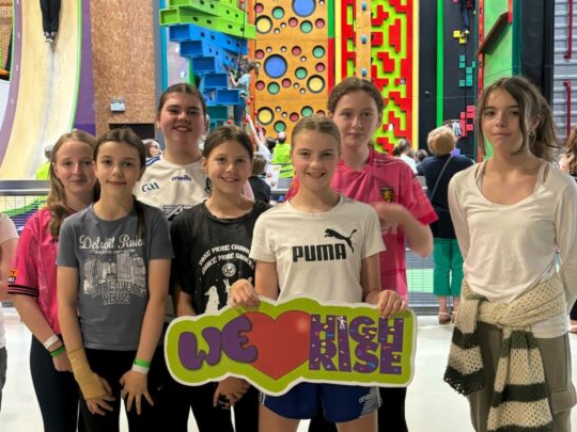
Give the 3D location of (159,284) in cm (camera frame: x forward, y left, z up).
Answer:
(176, 36, -19)

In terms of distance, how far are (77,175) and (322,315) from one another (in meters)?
0.86

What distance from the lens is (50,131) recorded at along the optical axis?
8.54 m

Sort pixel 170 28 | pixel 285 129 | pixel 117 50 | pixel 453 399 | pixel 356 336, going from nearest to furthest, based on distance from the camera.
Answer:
pixel 356 336
pixel 453 399
pixel 170 28
pixel 117 50
pixel 285 129

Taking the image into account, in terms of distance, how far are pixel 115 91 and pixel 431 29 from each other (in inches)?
236

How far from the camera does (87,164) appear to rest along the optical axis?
195 centimetres

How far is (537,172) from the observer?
1.88m

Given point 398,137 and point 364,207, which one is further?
point 398,137

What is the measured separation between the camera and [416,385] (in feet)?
11.7

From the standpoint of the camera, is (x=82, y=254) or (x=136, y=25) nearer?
(x=82, y=254)

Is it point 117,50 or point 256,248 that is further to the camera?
point 117,50

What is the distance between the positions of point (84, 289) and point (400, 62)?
10.6 meters

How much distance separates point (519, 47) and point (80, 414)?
514 centimetres

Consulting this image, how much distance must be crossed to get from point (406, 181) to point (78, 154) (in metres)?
1.01

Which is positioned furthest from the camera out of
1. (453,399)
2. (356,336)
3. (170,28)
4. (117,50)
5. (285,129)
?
(285,129)

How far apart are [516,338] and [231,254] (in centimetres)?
84

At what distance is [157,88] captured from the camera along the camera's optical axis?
910 centimetres

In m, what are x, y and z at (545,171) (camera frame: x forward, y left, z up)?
(1.87, -0.74, 0.13)

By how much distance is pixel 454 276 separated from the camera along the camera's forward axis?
477 centimetres

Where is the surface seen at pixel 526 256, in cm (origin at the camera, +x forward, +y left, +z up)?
(182, -67, -11)

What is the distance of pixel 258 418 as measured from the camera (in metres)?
1.89

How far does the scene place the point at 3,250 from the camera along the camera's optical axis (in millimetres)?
2106

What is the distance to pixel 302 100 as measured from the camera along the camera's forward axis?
11.6 m
